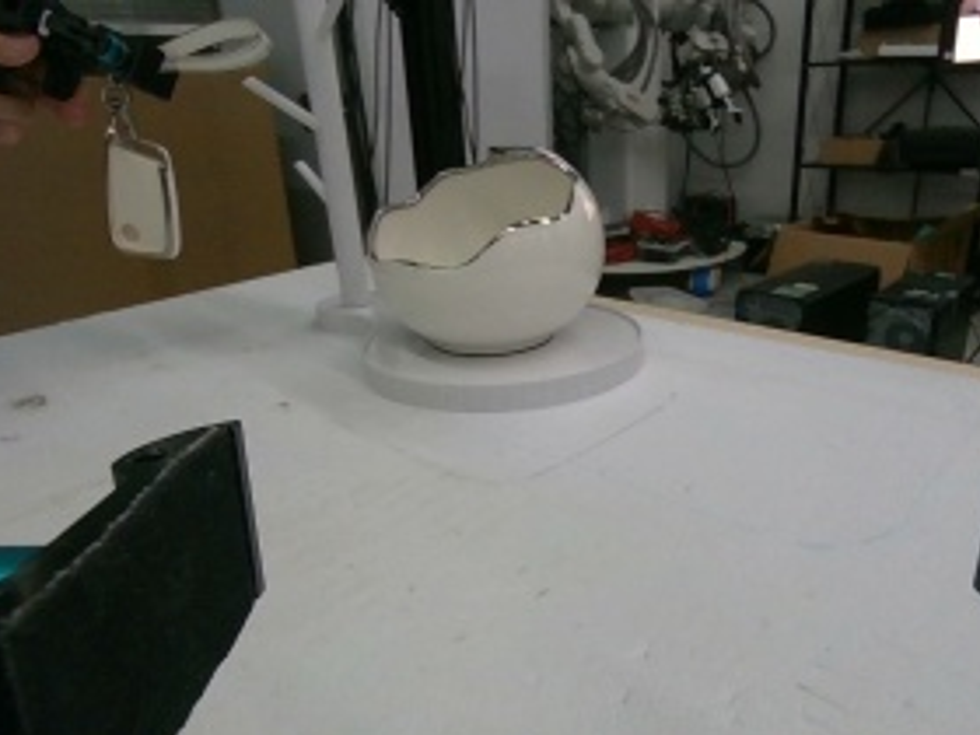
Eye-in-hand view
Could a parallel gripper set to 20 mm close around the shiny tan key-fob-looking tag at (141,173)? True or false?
False
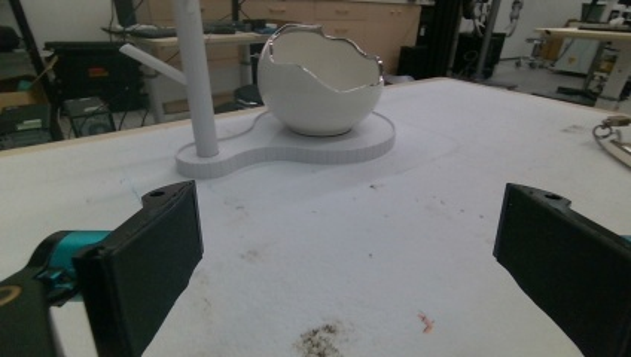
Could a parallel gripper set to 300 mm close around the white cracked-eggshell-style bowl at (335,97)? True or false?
True
